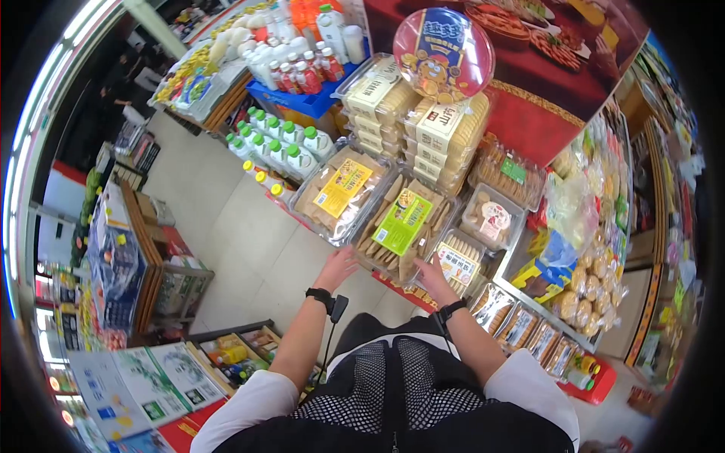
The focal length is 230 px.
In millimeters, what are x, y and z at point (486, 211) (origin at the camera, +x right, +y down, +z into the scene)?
(397, -54, 634)

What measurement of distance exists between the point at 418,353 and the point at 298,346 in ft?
0.811

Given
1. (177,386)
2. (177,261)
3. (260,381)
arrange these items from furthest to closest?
(177,261) > (177,386) > (260,381)

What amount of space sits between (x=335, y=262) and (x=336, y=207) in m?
0.203

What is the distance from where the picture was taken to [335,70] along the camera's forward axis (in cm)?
64.6

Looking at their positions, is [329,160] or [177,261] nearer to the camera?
[329,160]

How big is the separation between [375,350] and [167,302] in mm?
1882

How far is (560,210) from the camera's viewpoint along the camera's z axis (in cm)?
47.9

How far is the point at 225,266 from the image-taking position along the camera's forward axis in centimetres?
171.9

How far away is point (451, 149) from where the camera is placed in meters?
0.502

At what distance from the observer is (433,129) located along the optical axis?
48.4 centimetres

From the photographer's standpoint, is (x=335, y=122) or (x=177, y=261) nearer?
(x=335, y=122)

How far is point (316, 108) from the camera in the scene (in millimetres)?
689

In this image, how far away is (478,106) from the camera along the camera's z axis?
491mm

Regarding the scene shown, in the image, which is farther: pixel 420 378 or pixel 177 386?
pixel 177 386

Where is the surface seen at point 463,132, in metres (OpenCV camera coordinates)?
(0.254, -0.231, 0.481)

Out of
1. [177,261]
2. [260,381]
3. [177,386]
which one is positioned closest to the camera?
[260,381]

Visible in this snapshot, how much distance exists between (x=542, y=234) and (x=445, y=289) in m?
0.443

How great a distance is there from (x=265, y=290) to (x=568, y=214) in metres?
1.799

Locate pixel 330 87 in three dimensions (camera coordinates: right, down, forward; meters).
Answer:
(-0.094, -0.493, 0.700)

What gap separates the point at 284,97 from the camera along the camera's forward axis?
0.738 metres

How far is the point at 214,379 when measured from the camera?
688 mm

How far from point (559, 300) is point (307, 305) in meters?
0.790
